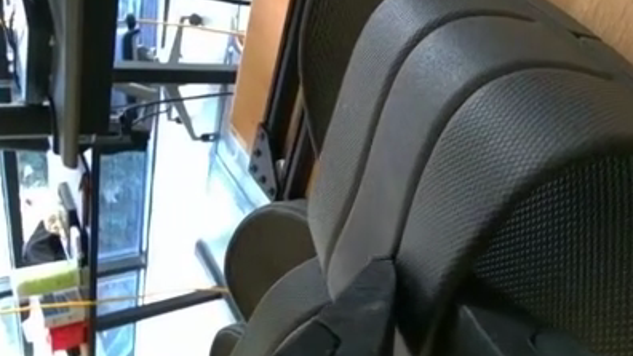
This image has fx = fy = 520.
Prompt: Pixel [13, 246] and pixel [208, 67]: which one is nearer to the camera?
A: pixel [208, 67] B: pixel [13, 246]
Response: A

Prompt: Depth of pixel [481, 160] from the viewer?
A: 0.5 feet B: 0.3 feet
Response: B

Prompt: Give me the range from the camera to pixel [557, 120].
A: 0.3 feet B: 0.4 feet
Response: A

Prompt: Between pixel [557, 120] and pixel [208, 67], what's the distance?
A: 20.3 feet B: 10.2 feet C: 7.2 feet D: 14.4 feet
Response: C

